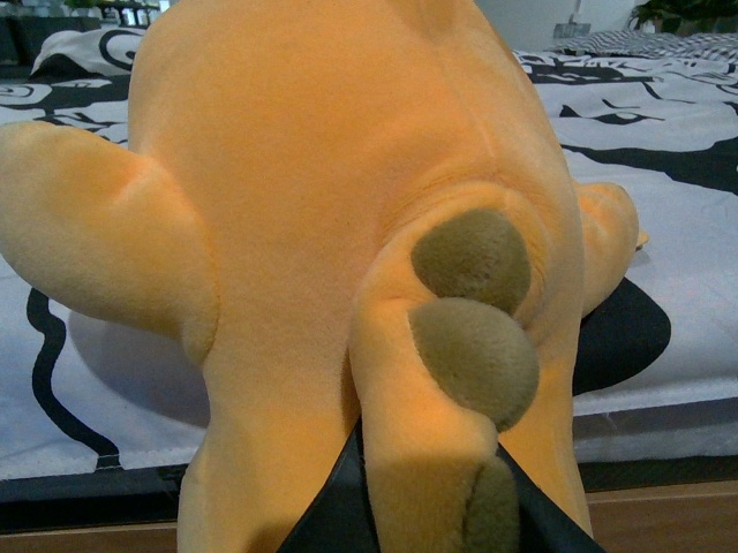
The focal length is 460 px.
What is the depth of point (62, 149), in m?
0.096
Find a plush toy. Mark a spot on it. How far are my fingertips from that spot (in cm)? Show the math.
Where the fingertips would meet: at (405, 383), depth ≈ 10.0 cm
Plush toy: at (347, 196), depth ≈ 9.3 cm
Ahead = object depth − fingertip depth = 9.3 − 10.0 = -0.7 cm
Right of the fingertips ≈ -1.2 cm
Down from the fingertips ≈ -4.0 cm
Total distance = √(ahead² + right² + down²) = √((-0.7)² + (-1.2)² + (-4.0)²) = 4.2 cm
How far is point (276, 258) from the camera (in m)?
0.096
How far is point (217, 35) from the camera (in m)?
0.102
